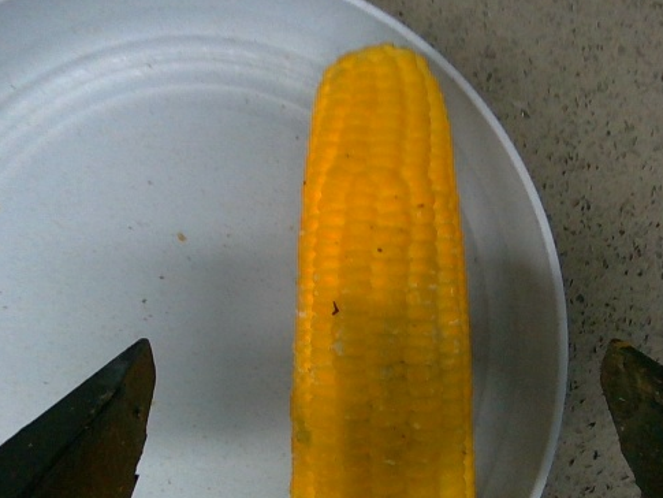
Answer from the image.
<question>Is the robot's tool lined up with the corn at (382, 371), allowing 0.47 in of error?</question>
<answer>no</answer>
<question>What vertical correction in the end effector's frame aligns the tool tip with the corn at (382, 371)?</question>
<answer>down: 0.9 in</answer>
